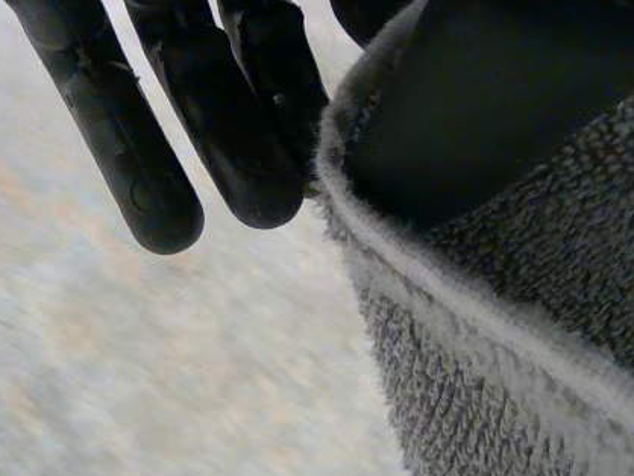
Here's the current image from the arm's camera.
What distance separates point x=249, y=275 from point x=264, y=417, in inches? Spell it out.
Six inches

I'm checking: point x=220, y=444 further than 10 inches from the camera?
Yes

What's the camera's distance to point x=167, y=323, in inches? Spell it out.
Twenty-seven inches

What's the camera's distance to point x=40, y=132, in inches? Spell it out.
Twenty-seven inches

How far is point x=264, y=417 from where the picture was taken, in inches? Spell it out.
Twenty-seven inches

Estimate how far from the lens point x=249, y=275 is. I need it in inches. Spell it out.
Twenty-seven inches

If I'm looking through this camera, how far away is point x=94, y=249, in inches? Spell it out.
Twenty-seven inches

